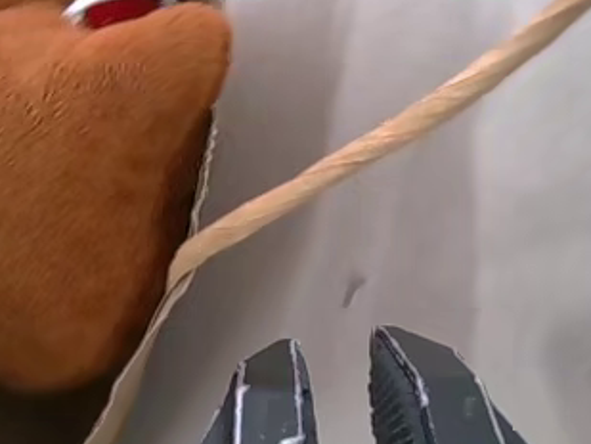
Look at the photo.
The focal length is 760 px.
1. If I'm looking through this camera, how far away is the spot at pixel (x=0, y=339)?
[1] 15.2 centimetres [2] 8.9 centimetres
[1]
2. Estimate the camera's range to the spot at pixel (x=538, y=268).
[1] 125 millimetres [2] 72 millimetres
[1]
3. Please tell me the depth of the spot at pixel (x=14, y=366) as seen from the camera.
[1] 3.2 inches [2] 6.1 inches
[2]
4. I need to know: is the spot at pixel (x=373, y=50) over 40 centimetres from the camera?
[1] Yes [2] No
[2]
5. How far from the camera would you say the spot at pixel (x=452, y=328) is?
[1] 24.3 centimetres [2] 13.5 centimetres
[2]
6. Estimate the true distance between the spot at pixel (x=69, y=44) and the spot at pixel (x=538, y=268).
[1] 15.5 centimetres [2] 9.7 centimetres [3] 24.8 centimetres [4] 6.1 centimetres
[2]
